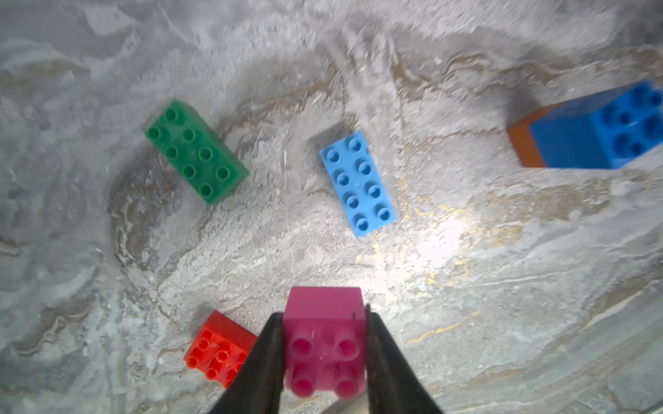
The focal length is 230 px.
<question>Point to the green brick, then give the depth in inches. Don't guess: give unknown if it isn't shown.</question>
<answer>(195,152), 6.2 inches</answer>
<question>Locate a light blue brick and estimate the distance from the camera (inches). Don't guess: give unknown if it isn't shown.</question>
<answer>(358,183), 6.3 inches</answer>
